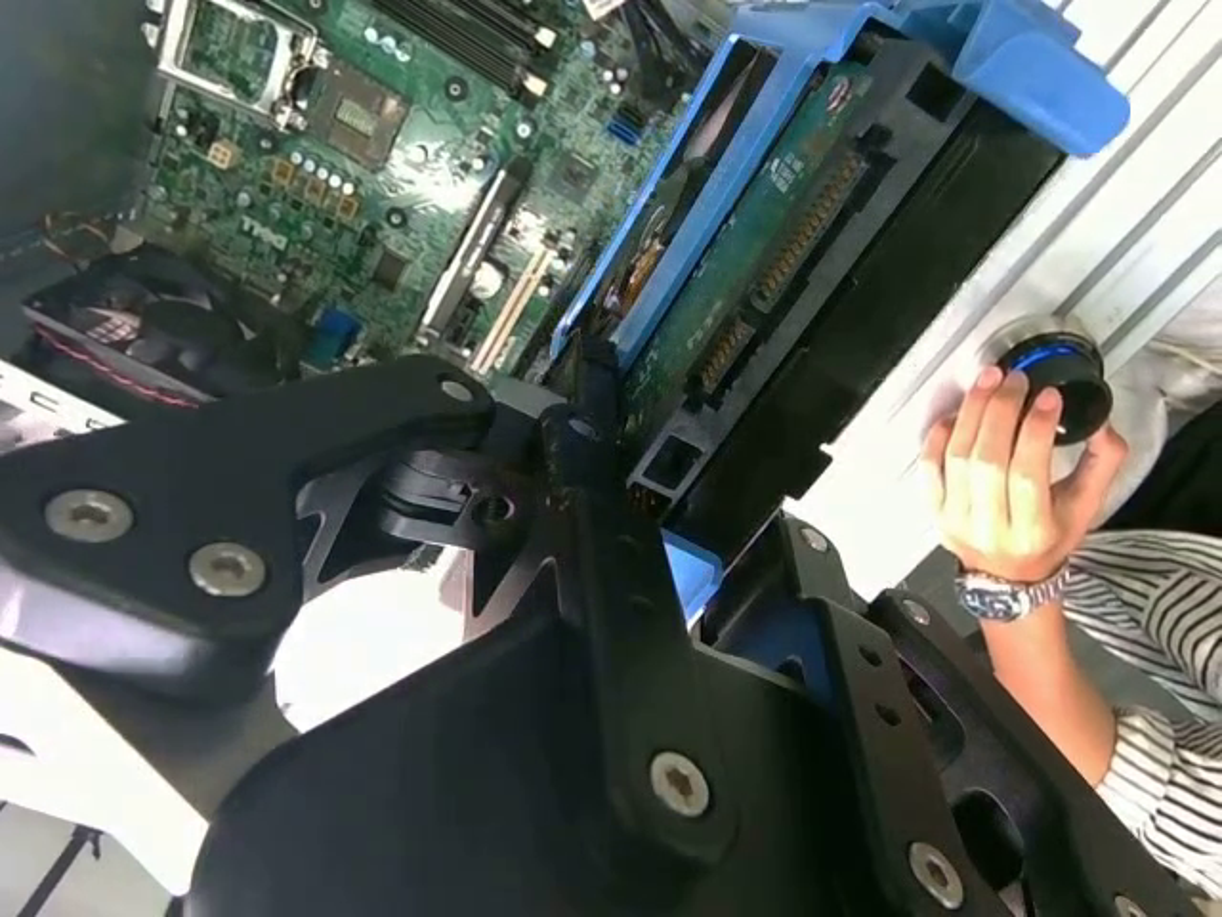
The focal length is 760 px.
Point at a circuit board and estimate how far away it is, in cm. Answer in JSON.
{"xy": [760, 276], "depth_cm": 11.1}
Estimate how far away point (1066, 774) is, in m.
0.092
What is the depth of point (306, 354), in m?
0.417
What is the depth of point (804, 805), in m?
0.075
